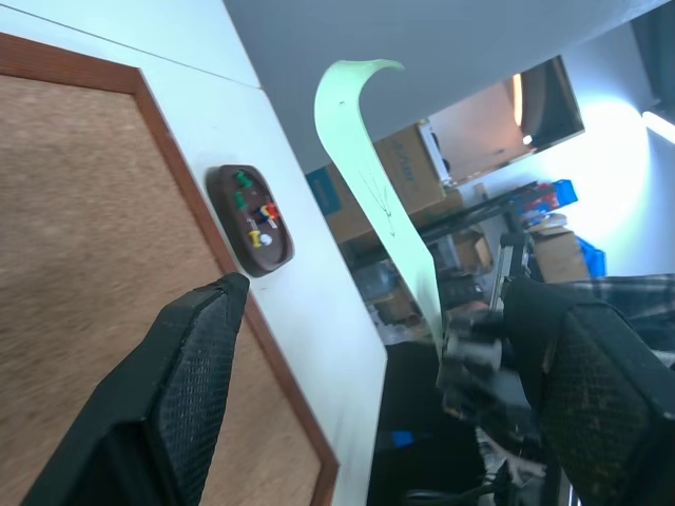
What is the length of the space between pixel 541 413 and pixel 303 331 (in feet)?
1.02

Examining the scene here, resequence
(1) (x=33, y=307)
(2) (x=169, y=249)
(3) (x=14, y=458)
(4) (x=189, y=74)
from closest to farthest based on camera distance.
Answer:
(3) (x=14, y=458) < (1) (x=33, y=307) < (2) (x=169, y=249) < (4) (x=189, y=74)

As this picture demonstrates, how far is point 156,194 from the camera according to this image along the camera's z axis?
0.748 feet

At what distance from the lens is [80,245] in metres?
0.17

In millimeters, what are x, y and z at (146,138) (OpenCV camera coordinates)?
(-111, -67, 238)

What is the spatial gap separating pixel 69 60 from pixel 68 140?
5.0cm

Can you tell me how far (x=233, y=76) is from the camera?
46.2cm

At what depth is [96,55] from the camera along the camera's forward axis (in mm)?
243

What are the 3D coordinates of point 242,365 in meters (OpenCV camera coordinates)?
(-0.057, 0.065, 0.246)

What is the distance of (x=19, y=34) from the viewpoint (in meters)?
0.19

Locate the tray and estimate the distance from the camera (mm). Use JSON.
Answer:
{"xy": [218, 182], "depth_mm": 309}

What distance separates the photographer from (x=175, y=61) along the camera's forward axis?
340 mm

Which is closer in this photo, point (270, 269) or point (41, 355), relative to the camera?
point (41, 355)

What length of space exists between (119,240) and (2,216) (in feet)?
0.16

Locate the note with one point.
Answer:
[369, 170]

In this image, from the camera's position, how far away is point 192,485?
69 mm

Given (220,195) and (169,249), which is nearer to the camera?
(169,249)

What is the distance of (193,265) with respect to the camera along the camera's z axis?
0.24 m

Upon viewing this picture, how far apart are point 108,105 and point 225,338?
187 millimetres
